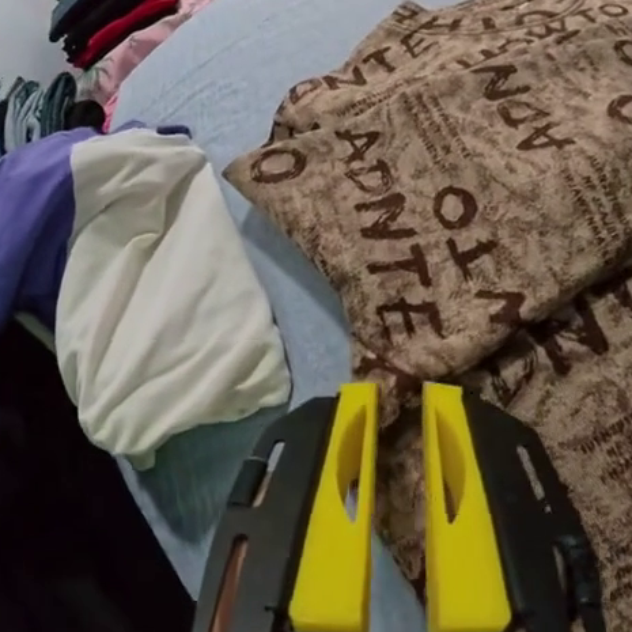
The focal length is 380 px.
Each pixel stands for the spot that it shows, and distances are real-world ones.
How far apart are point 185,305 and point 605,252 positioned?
249 millimetres

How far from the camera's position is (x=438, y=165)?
0.233 m

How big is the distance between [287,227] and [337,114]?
111 mm

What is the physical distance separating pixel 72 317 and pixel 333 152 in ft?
0.720

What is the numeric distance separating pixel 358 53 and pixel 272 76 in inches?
4.58

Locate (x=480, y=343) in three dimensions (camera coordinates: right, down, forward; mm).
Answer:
(80, 11, 177)

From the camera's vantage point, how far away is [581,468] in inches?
5.78

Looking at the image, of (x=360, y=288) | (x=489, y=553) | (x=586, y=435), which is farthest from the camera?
(x=360, y=288)

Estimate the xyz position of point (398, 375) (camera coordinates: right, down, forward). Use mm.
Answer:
(41, 29, 188)

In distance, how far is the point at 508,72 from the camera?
23.6 centimetres

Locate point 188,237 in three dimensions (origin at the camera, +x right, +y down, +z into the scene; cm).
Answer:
(-9.8, -6.2, 29.2)

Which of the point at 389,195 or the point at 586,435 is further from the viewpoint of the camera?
the point at 389,195

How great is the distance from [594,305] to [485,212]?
8.0 cm

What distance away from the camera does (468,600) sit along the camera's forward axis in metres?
0.052

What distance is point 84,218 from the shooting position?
0.285m

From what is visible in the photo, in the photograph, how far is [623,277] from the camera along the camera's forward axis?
0.547 feet

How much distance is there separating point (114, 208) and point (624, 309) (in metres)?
0.354

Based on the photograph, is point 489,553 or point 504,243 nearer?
point 489,553

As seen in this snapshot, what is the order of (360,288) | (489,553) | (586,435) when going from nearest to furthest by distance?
(489,553) < (586,435) < (360,288)

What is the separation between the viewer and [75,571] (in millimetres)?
192

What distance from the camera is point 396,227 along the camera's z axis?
226mm

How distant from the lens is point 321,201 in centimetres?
25.3

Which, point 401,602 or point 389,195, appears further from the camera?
point 389,195
